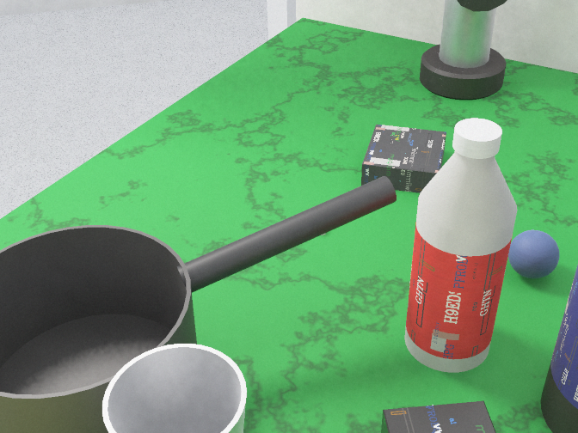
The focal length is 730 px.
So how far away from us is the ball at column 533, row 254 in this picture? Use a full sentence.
The camera is separated from the ball at column 533, row 254 by 0.619 m.
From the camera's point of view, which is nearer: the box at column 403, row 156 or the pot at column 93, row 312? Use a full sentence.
Of the box at column 403, row 156 and the pot at column 93, row 312, the lower depth value goes to the pot.
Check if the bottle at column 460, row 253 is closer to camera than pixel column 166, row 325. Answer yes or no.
Yes.
